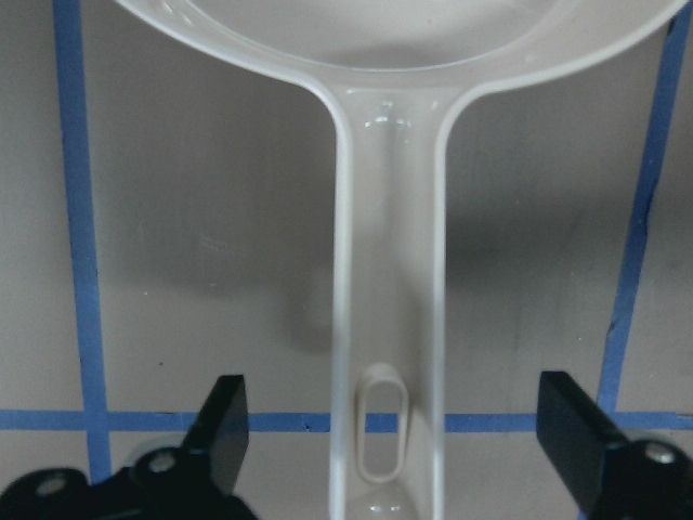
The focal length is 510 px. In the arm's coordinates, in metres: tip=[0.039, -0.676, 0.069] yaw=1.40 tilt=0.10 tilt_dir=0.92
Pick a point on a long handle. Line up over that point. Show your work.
Long handle: at (388, 325)
Going straight down, the gripper lands at: (379, 338)
Offset right in the image: about 0.003 m
Offset up in the image: about 0.005 m
Image right, in the arm's axes = (cos(yaw), sin(yaw)) = (cos(1.40), sin(1.40)) = (0.170, 0.985)
Image up, in the arm's axes = (-sin(yaw), cos(yaw)) = (-0.985, 0.170)
Move = offset right * image right + offset up * image up = 0.003 * (0.170, 0.985) + 0.005 * (-0.985, 0.170) = (-0.004, 0.004) m
Target = tip + move = (0.039, -0.676) + (-0.004, 0.004) = (0.035, -0.672) m
Length of the move = sqrt((-0.004)^2 + 0.004^2) = 0.006 m
Lined up already (within 0.02 m)? 0.006 < 0.02, so yes
